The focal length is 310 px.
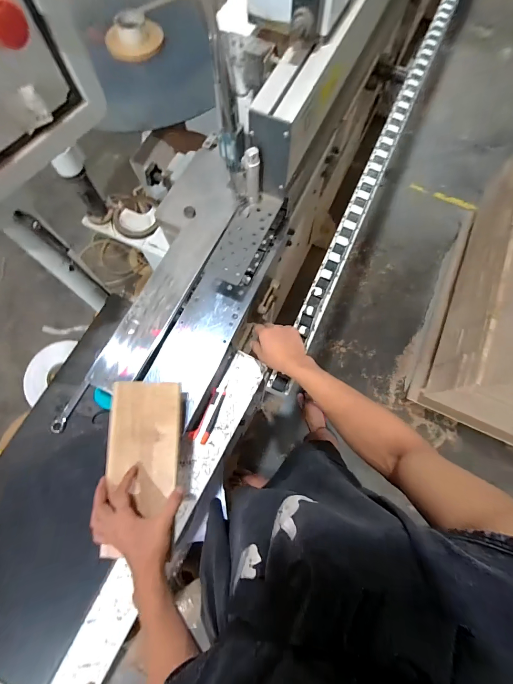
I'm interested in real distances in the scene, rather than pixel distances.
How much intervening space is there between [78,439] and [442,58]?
2764 mm

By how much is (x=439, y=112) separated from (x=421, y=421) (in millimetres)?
2057

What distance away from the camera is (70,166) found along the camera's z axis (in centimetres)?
88.3

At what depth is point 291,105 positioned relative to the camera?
52.1 cm

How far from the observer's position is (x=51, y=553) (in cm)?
59.2

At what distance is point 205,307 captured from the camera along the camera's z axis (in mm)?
677

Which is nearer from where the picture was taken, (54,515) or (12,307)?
(54,515)

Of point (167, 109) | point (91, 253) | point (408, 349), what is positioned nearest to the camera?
point (167, 109)

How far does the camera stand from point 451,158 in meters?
1.86

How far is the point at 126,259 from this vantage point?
174.2 centimetres

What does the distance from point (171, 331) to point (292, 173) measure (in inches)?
16.36

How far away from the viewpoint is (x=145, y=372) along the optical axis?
63.5cm

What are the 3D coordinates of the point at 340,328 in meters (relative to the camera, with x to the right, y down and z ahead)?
(0.448, -0.070, 1.655)

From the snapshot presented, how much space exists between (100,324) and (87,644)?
0.62 meters

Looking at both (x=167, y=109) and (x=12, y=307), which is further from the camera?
(x=12, y=307)

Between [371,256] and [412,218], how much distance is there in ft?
1.58

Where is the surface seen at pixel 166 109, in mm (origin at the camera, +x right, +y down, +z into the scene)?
(-321, -824, 1099)

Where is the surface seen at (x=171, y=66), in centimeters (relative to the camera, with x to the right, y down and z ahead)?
(-27.9, -90.2, 101.3)

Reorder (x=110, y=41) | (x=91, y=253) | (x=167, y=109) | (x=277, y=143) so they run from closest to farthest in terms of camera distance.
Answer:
(x=277, y=143), (x=110, y=41), (x=167, y=109), (x=91, y=253)

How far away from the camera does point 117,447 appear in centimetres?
55.8

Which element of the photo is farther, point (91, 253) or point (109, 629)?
point (91, 253)

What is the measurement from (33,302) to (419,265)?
220.7cm

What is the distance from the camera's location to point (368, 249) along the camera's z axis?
1.74 meters
